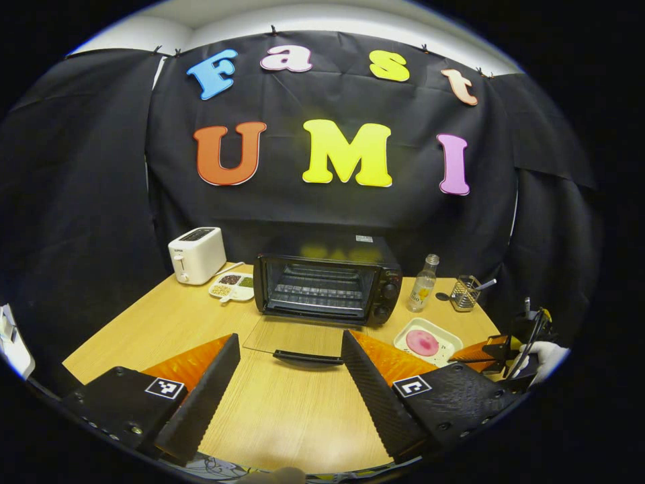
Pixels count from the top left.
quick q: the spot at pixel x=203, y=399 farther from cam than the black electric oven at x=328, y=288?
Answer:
nope
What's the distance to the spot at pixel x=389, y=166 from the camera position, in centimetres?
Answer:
71.4 centimetres
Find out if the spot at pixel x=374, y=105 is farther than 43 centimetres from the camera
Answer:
yep
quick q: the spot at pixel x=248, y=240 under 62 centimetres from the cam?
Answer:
nope
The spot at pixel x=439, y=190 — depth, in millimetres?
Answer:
725 millimetres
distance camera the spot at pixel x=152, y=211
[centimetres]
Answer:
68.6 centimetres
